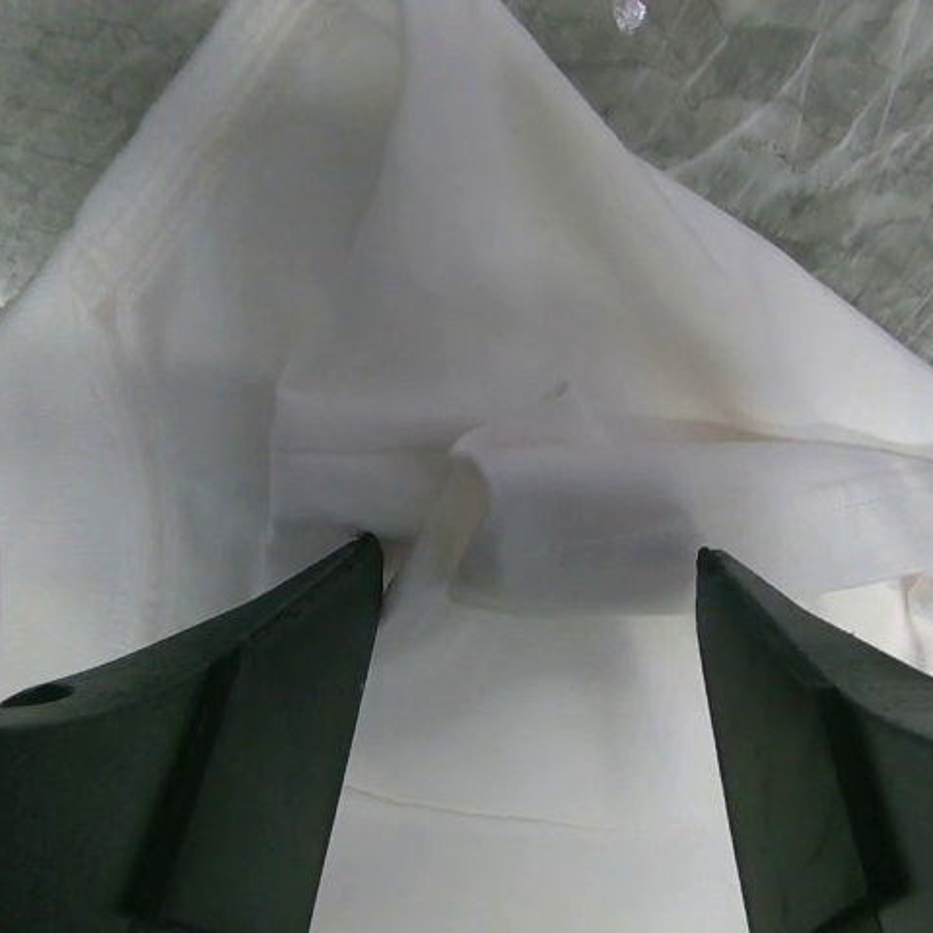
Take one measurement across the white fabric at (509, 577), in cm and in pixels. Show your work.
Actual size ≈ 16.8 cm
Endpoints: (342, 803), (761, 240)
Size in pixels = √((761 − 342)² + (803 − 240)²) = 702 px
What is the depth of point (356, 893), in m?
0.211
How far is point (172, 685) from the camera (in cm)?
7.9
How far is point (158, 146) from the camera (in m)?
0.118
